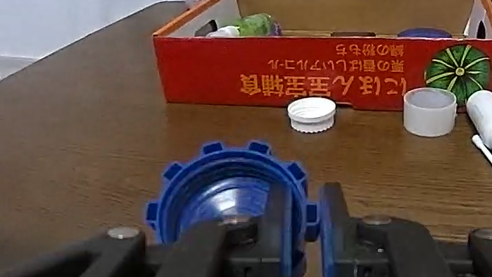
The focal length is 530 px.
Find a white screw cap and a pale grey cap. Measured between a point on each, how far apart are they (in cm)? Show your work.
White screw cap: at (312, 115), depth ≈ 43.9 cm
Pale grey cap: at (430, 111), depth ≈ 40.9 cm
Offset in the image plane ≈ 9.4 cm
Depth offset = 43.9 - 40.9 = 3.0 cm
Total distance = sqrt(offset in the image plane^2 + depth offset^2) = sqrt(9.4^2 + 3.0^2) = 9.9 cm
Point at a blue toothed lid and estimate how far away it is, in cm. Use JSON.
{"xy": [219, 187], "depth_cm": 14.2}
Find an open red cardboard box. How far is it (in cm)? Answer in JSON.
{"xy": [328, 68], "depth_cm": 46.2}
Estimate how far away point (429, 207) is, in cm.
33.0
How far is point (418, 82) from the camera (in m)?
0.448
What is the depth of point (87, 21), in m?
1.106
